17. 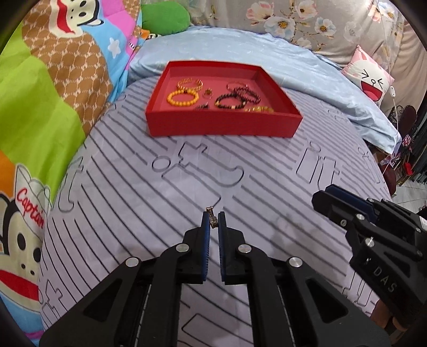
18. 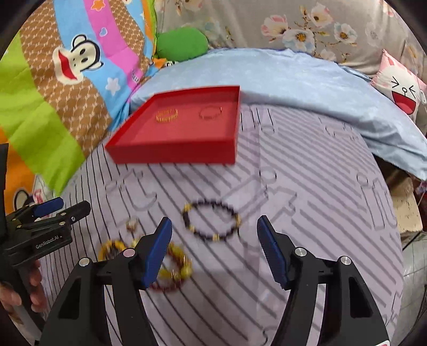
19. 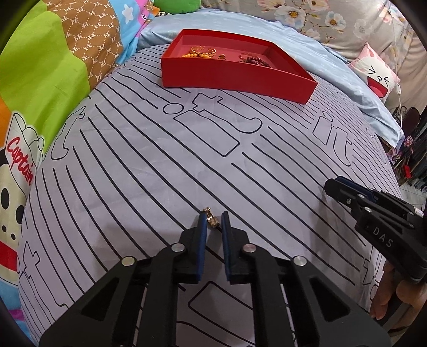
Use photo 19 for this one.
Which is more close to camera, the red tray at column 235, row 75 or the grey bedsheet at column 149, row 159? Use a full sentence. In the comparison between the red tray at column 235, row 75 and the grey bedsheet at column 149, row 159, the closer to the camera is the grey bedsheet.
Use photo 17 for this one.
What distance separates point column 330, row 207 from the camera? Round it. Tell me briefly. The scene depth at point column 330, row 207 is 10 cm.
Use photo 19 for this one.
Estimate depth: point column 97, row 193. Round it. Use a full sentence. Relative to the camera, point column 97, row 193 sits at a depth of 12 cm.
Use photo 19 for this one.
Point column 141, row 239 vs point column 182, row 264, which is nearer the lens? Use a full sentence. In the depth comparison of point column 141, row 239 and point column 182, row 264, the closer one is point column 182, row 264.
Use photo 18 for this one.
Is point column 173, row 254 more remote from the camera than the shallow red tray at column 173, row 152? No
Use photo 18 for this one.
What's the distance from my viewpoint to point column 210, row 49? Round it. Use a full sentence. Measured from the camera, point column 210, row 49 is 88 cm away.
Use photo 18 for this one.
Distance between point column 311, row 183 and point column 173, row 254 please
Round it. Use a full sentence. From point column 311, row 183 to point column 173, row 254 it is 21 cm.
